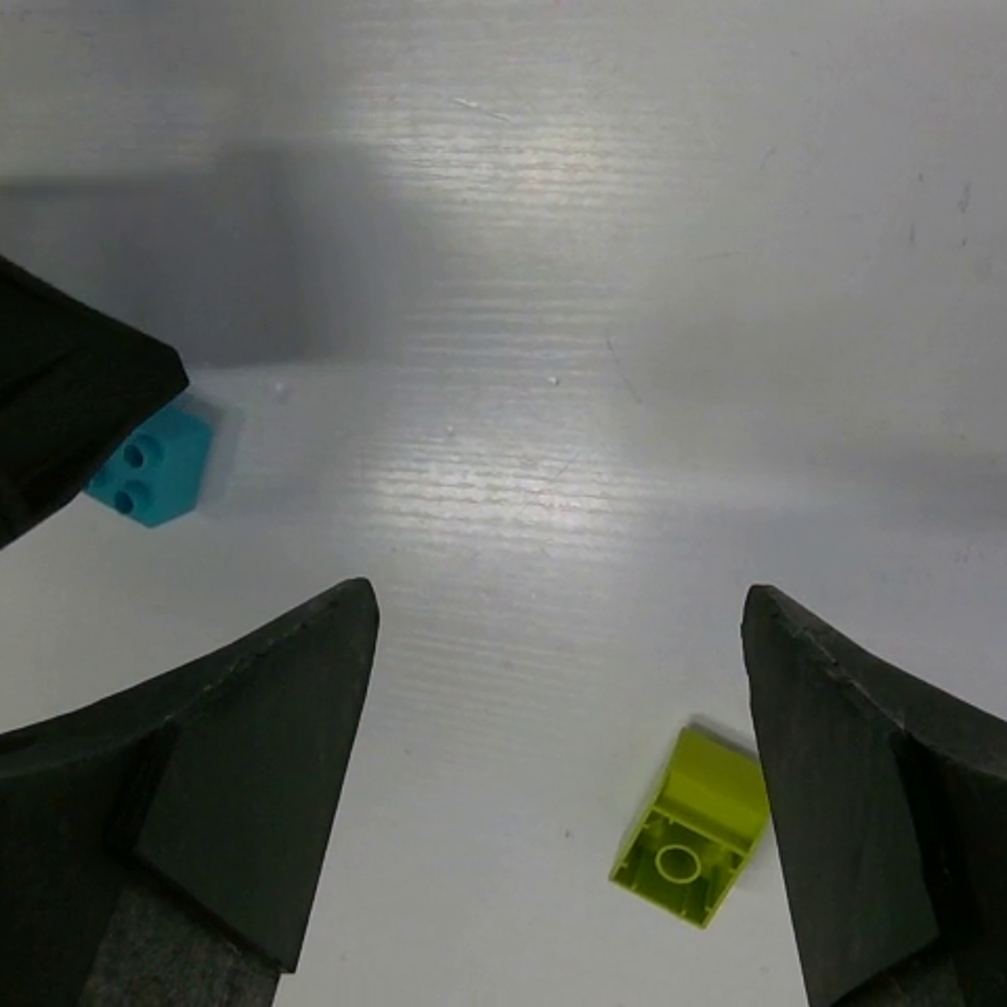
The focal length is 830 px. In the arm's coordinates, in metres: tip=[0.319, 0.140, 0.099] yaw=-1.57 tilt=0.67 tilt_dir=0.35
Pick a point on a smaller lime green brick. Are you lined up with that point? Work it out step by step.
Smaller lime green brick: at (691, 840)
Going straight down, the gripper lands at: (652, 489)
Offset right in the image ~ 0.016 m
Offset up in the image ~ -0.100 m
Image right, in the arm's axes = (cos(yaw), sin(yaw)) = (cos(-1.57), sin(-1.57)) = (0.001, -1.000)
Image up, in the arm's axes = (-sin(yaw), cos(yaw)) = (1.000, 0.001)
Move = offset right * image right + offset up * image up = 0.016 * (0.001, -1.000) + (-0.100) * (1.000, 0.001) = (-0.100, -0.016) m
Goal = tip + move = (0.319, 0.140) + (-0.100, -0.016) = (0.219, 0.124) m
Length of the move = sqrt((-0.100)**2 + (-0.016)**2) = 0.101 m
Lined up (within 0.02 m)? 0.101 >= 0.02, so no
